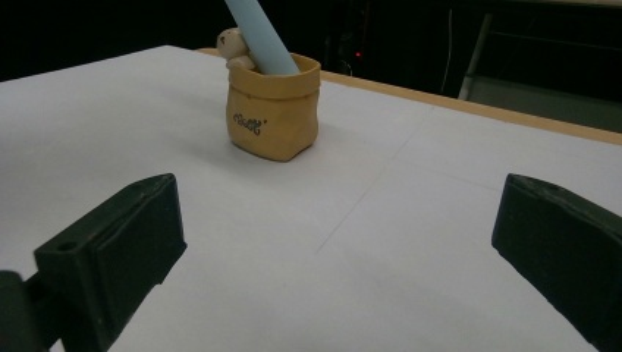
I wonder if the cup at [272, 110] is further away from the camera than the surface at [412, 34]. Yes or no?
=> no
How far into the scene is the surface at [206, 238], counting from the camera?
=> 20.5 cm
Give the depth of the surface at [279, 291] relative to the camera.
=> 17.4 cm
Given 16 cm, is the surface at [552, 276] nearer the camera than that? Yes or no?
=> yes
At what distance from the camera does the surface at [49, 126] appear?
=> 32.6 cm
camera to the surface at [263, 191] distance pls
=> 24.7 cm
